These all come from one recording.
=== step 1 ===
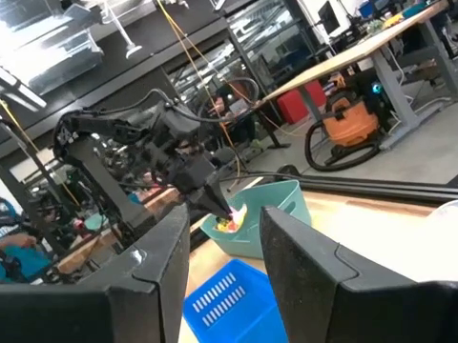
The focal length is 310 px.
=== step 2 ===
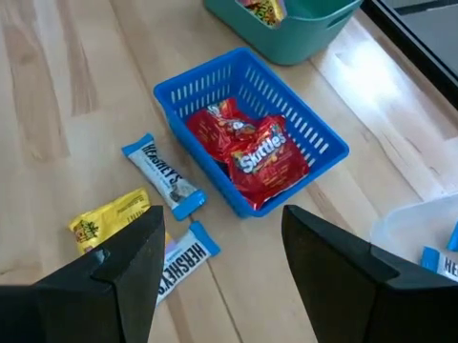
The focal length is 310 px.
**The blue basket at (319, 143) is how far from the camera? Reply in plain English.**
Along the camera's viewing axis, the blue basket at (319, 143) is 0.30 meters out.

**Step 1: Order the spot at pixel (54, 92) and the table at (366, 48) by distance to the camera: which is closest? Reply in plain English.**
Of the spot at pixel (54, 92) and the table at (366, 48), nearest the camera position is the table at (366, 48).

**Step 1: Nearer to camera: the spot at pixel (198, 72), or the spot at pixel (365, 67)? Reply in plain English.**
Of the two, the spot at pixel (198, 72) and the spot at pixel (365, 67), the one nearest the camera is the spot at pixel (365, 67).

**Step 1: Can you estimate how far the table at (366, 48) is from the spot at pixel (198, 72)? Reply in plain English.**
A straight line from the spot at pixel (198, 72) to the table at (366, 48) would be 2.66 meters long.

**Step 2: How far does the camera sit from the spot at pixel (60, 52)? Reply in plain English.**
The spot at pixel (60, 52) is at a depth of 0.36 meters.

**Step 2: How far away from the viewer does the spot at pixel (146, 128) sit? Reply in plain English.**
From where the picture was taken, the spot at pixel (146, 128) is about 0.32 meters away.

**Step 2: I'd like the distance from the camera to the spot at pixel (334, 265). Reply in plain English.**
From the lens, the spot at pixel (334, 265) is about 0.08 meters away.

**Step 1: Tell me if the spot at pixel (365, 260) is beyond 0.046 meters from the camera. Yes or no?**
Yes

